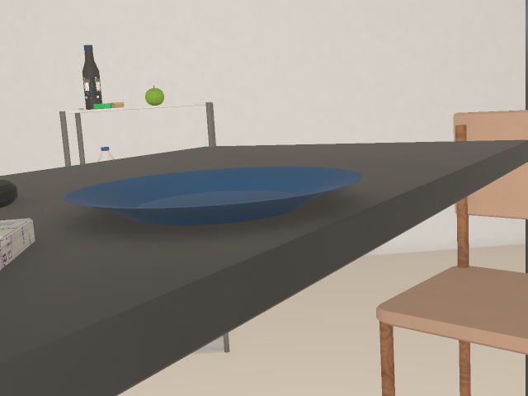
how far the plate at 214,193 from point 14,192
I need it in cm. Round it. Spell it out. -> Eighteen centimetres
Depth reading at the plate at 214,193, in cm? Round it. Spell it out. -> Fifty centimetres
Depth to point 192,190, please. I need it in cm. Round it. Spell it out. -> Fifty-one centimetres
